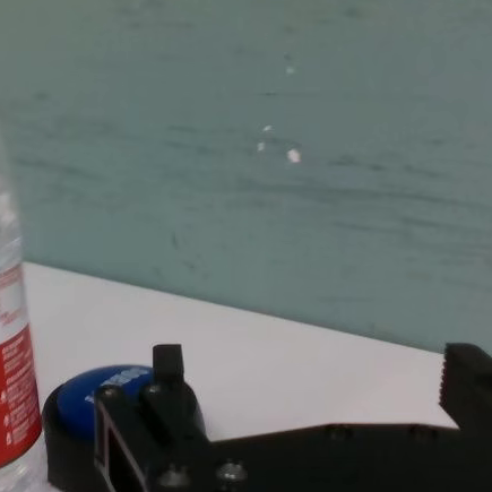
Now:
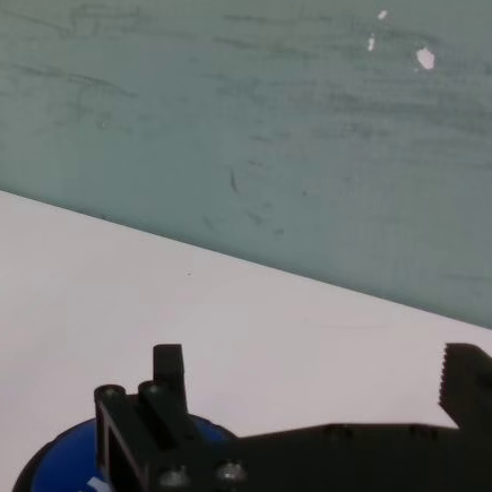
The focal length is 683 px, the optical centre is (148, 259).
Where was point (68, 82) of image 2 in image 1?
[49, 168]
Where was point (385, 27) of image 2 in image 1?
[268, 136]
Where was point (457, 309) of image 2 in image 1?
[326, 321]
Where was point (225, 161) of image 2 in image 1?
[167, 224]
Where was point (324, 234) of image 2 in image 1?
[237, 274]
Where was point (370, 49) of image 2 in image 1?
[260, 149]
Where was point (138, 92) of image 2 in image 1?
[103, 176]
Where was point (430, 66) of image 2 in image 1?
[297, 160]
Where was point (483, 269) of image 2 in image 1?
[339, 292]
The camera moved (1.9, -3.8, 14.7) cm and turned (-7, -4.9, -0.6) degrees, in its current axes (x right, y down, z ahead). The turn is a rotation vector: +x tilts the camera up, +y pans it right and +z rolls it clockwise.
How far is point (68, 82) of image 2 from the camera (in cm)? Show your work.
Match in image 1: (49, 168)
Lens distortion: small
With the camera's turn undone = (49, 168) rotated by (7, 4.9, 0.6) degrees = (108, 82)
Parallax in x = 108 - 68 = 40 px
Pixels from centre = 108 - 148 = -40 px
Depth = (focal length * move right - pixels from centre * move ahead) / parallax = (683 * 1.9 - (-40) * 14.7) / 40 = (1297.7 - (-588)) / 40 = 1885.7 / 40 = 47.1 cm
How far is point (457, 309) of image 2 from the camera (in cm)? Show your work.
Match in image 1: (326, 321)
Lens distortion: small
With the camera's turn undone = (326, 321) rotated by (7, 4.9, 0.6) degrees = (389, 240)
Parallax in y = 240 - 309 = -69 px
Pixels from centre = 240 - 259 = -19 px
Depth = (focal length * move down - pixels from centre * move ahead) / parallax = (683 * (-3.8) - (-19) * 14.7) / (-69) = (-2595.4 - (-279.3)) / (-69) = -2316.1 / (-69) = 33.6 cm
